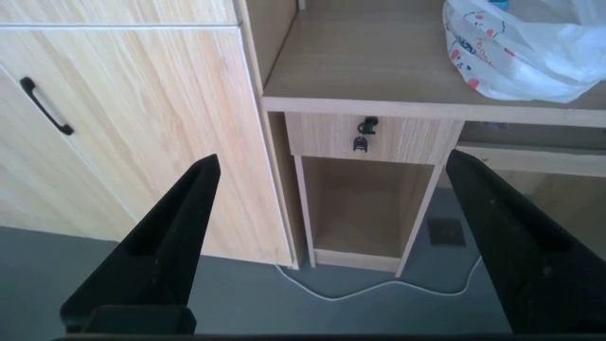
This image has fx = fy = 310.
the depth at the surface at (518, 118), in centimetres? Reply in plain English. The z-distance from the camera to the surface at (518, 118) is 45.4 centimetres.
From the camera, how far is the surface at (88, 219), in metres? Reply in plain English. The depth of the surface at (88, 219) is 0.901 metres.
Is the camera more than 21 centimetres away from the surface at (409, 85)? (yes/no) Yes
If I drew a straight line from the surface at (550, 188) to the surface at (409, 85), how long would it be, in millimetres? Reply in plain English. Going straight from the surface at (550, 188) to the surface at (409, 85) covers 800 millimetres.
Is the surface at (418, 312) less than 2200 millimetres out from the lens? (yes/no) Yes
